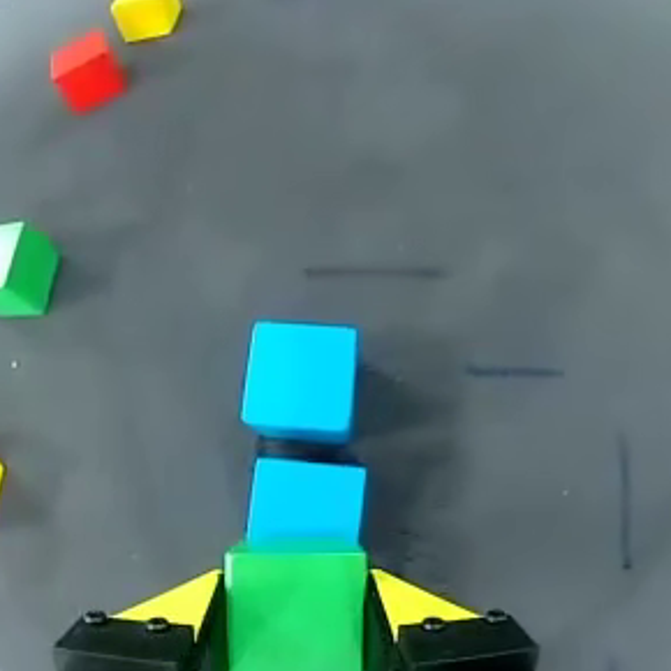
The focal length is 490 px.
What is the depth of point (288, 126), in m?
0.191
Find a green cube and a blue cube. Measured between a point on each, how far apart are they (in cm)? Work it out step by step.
Green cube: pixel (8, 276), depth ≈ 15.6 cm
Blue cube: pixel (301, 364), depth ≈ 13.7 cm
Offset in the image plane ≈ 11.8 cm
Depth offset = 15.6 - 13.7 = 1.9 cm
Total distance = sqrt(offset in the image plane^2 + depth offset^2) = sqrt(11.8^2 + 1.9^2) = 12.0 cm
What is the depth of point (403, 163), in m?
0.182
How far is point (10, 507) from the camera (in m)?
0.167
